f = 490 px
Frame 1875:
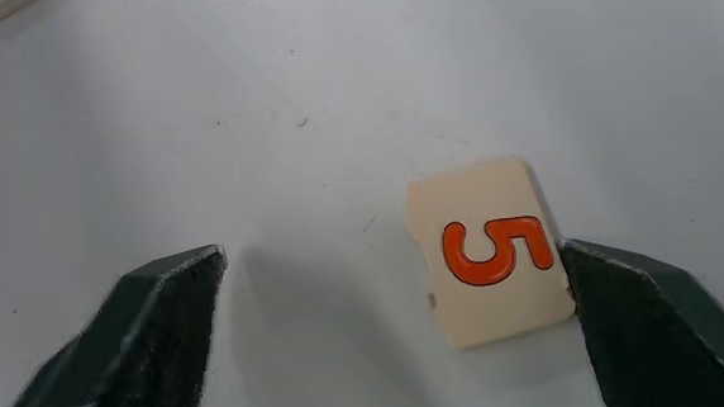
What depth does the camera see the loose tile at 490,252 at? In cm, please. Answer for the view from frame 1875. ~10.4 centimeters
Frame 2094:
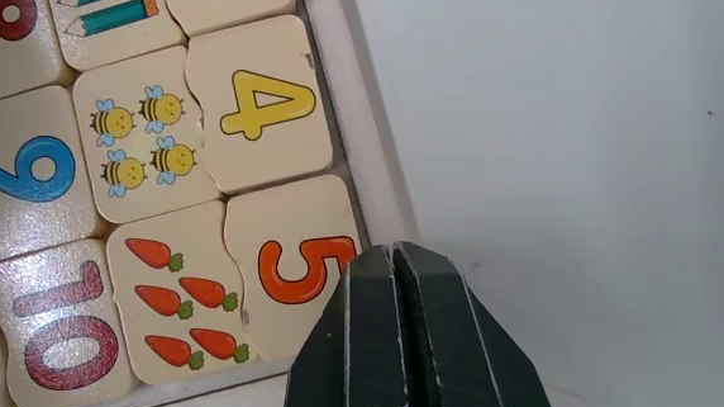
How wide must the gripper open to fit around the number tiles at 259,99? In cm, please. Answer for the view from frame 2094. ~2.6 centimeters
